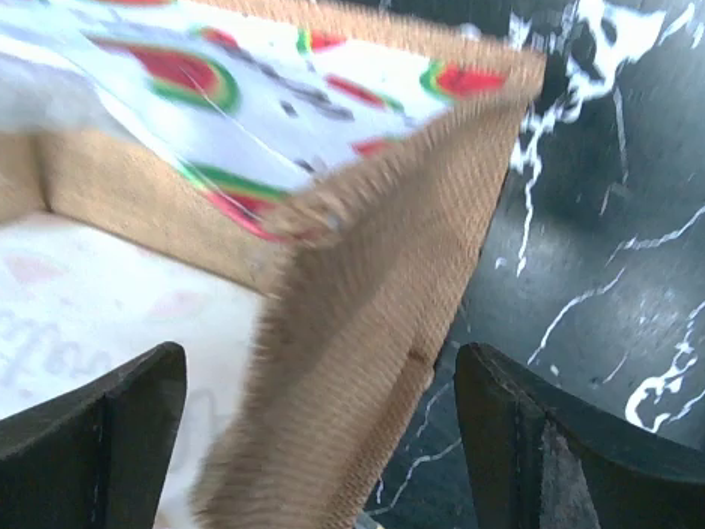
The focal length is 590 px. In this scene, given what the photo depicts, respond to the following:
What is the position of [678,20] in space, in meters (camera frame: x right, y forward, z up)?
(0.099, 0.181, 0.074)

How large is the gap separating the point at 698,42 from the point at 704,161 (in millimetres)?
37

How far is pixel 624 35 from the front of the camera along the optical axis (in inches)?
7.41

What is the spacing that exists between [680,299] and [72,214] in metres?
0.276

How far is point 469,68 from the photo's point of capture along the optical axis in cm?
20.3

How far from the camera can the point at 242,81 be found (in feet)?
0.409

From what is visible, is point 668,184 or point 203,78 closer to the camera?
point 203,78

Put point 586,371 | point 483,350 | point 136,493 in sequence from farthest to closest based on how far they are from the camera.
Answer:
point 586,371 → point 483,350 → point 136,493

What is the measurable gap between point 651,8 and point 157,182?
20.7 cm

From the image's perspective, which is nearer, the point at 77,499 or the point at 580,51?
the point at 77,499

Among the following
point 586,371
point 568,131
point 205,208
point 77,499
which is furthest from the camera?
point 205,208

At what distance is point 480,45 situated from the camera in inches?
8.05

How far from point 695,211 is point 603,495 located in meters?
0.159

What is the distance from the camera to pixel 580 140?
0.668 ft

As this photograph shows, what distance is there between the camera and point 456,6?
0.671ft

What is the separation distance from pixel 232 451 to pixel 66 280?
0.606ft

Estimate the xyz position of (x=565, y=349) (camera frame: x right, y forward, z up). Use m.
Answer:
(0.084, 0.231, -0.034)

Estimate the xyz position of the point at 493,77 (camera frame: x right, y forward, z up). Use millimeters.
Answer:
(47, 200, 62)

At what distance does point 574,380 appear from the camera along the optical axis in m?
0.234

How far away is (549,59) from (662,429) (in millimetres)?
146

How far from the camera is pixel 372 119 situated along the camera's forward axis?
0.153 metres

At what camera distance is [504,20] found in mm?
200

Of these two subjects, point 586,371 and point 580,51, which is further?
point 586,371
